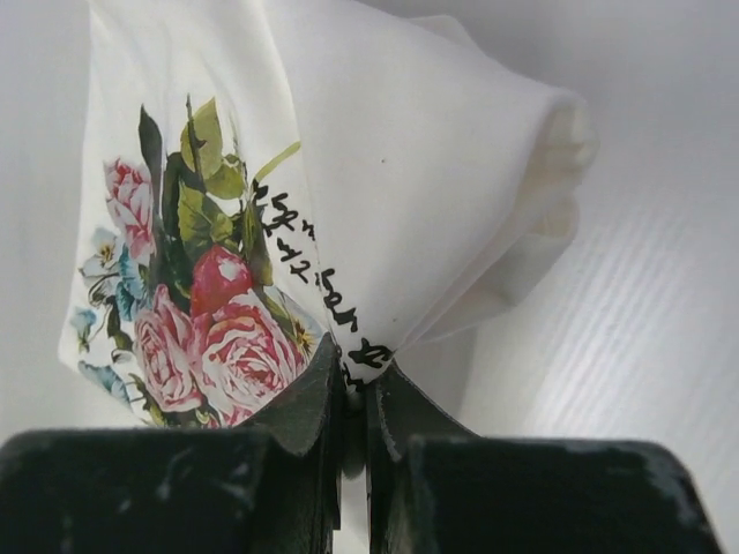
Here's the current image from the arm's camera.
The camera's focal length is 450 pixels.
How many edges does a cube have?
Twelve edges
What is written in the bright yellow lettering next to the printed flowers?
The lettering is black, not yellow.
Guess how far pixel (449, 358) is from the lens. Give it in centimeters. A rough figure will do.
21 centimetres
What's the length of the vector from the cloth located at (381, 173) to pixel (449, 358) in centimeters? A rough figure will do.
12 centimetres
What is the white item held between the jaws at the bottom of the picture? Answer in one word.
Fabric
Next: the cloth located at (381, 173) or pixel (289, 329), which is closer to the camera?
The cloth located at (381, 173)
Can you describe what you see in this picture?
Your dark gripper jaws are pinching a bunched-up piece of white fabric printed with pink roses, green leaves, small blue flowers and black lettering, above a pale surface.
